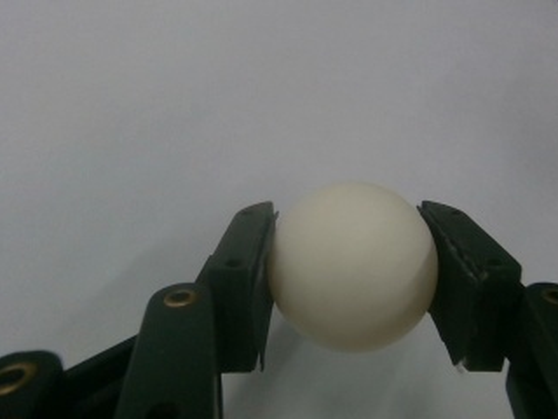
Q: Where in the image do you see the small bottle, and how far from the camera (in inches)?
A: Not in view.
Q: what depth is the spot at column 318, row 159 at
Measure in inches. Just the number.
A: 6.6
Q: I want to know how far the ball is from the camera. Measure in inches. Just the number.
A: 2.6
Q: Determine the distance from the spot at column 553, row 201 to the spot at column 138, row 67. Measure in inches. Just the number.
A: 8.3
